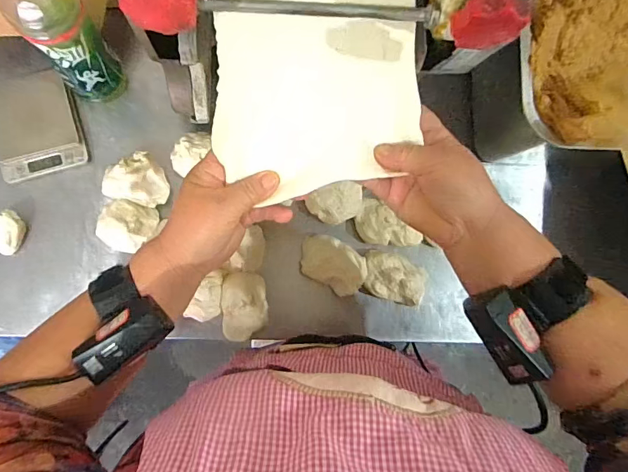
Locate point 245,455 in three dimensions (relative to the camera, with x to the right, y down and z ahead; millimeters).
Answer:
(-41, 130, 250)

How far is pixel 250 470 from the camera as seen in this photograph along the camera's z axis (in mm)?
240

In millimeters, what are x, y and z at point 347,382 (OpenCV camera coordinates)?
(22, 100, 297)

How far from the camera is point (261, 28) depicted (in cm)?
34.3

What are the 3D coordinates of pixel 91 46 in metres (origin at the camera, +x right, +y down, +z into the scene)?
(-0.246, -0.207, 0.467)

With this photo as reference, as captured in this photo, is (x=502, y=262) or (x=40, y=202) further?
(x=40, y=202)

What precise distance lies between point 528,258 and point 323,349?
21.6cm

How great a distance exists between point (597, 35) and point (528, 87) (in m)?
0.147

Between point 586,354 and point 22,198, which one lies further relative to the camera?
point 22,198

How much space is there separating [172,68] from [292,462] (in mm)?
415

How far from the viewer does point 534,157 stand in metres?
0.595

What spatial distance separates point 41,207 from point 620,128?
2.153 feet

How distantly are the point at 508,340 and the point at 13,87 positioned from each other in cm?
62.1

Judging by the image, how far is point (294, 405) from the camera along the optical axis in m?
0.282

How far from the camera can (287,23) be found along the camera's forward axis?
1.138ft

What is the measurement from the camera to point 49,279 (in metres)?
0.520

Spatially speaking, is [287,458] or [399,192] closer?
[287,458]

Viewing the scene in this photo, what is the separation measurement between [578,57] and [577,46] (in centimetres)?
1.3

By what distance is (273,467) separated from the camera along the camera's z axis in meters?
0.241

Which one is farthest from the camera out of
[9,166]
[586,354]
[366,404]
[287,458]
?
[9,166]

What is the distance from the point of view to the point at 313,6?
0.349 m

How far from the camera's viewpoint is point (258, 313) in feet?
1.689

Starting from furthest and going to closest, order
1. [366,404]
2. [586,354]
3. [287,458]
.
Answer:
[586,354] → [366,404] → [287,458]
